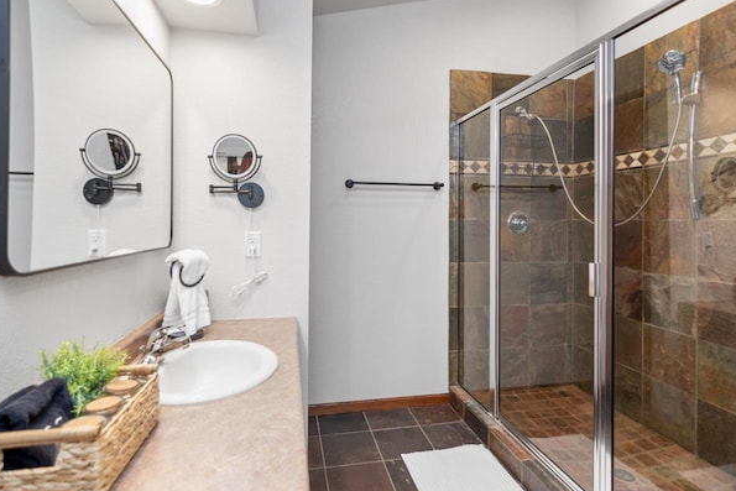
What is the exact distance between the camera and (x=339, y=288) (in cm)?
243

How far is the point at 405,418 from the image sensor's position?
2382mm

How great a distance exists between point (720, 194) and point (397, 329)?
1.76 m

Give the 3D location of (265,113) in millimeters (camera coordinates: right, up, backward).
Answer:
(-485, 624, -1787)

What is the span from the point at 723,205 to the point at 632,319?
647 mm

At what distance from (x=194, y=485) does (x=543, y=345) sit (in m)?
2.11

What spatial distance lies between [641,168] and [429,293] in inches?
53.2

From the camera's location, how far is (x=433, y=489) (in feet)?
5.73

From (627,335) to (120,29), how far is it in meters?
2.45

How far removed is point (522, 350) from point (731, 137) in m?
1.41

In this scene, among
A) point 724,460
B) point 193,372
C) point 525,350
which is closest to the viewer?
point 193,372

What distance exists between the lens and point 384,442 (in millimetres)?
2120

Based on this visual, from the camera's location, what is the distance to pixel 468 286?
2.50 meters

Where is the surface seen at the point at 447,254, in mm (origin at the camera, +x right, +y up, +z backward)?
(526, -57, -2548)

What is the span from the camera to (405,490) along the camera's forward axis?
174 cm

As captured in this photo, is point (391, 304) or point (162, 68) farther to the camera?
point (391, 304)

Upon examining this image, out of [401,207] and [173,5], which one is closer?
[173,5]

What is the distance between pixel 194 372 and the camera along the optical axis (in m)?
1.36

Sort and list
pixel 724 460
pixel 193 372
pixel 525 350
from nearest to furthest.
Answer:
pixel 193 372, pixel 724 460, pixel 525 350

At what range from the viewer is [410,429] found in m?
2.25

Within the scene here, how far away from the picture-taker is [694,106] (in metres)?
1.79

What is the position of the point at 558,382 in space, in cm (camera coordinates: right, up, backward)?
(106, -77, -216)

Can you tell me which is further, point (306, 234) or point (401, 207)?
point (401, 207)
